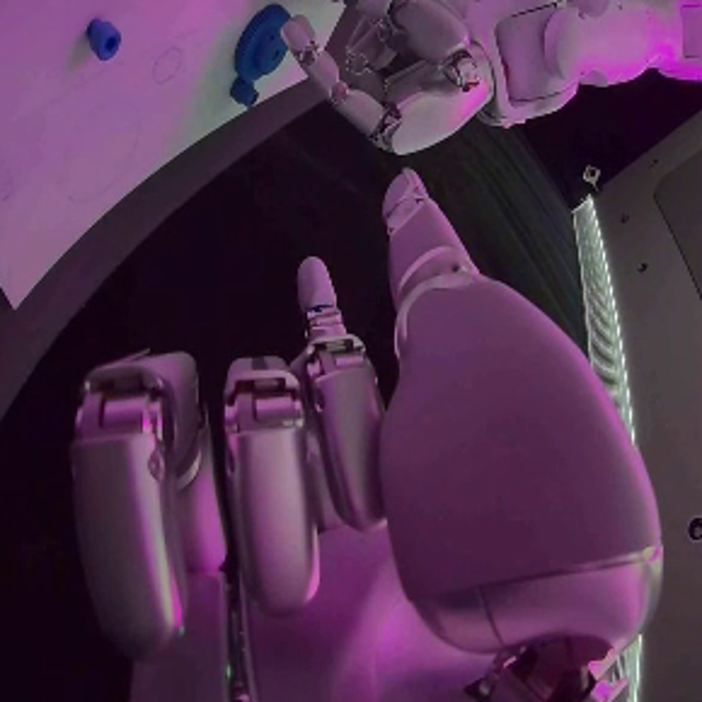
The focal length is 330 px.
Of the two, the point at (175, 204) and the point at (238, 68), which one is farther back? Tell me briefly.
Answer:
Farther: the point at (175, 204)
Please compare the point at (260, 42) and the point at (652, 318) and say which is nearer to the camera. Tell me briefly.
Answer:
That's the point at (260, 42).
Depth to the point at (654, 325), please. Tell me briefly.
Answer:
Estimated at 1.34 meters.
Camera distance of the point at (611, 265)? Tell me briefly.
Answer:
It's about 1.78 meters away.
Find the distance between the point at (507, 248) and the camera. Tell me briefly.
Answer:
1.40 meters or so.
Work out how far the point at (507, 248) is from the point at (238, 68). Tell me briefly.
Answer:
1.46 meters
